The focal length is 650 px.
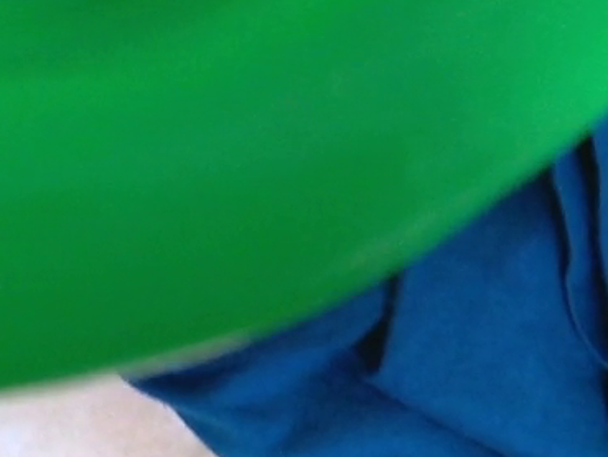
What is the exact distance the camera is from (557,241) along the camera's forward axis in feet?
0.45

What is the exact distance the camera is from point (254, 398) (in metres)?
0.12

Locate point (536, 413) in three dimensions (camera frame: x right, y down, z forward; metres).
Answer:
(0.046, 0.037, 0.134)

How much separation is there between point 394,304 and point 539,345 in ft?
0.11

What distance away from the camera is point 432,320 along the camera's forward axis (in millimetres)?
127

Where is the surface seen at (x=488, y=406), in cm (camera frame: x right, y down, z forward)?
(3.6, 3.5, 13.0)

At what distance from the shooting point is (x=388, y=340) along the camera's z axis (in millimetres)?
123

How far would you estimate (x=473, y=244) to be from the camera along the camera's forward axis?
0.13 meters

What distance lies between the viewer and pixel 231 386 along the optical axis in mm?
117

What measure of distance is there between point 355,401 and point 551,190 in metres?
0.06

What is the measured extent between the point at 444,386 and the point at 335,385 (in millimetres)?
21

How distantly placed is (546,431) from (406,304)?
0.04 meters

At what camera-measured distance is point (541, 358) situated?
0.445 ft

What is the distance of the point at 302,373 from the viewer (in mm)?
122

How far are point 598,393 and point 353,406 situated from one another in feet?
0.17

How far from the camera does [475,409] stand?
5.10 inches

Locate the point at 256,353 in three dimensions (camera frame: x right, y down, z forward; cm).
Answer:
(-0.9, 2.3, 11.9)

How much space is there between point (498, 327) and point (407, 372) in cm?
2.1
